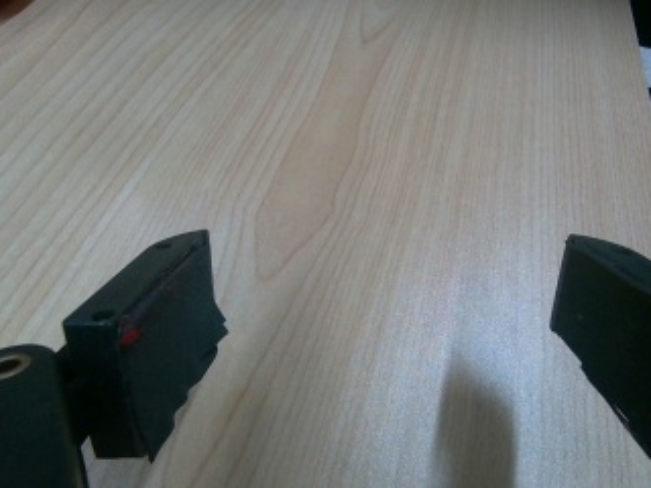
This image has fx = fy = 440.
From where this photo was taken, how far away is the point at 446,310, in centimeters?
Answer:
12.5
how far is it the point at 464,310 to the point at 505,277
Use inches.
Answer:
0.7
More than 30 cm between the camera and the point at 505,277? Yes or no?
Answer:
No.
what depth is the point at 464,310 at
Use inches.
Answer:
4.9
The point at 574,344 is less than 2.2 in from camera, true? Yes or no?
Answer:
No.
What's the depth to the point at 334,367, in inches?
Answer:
4.5
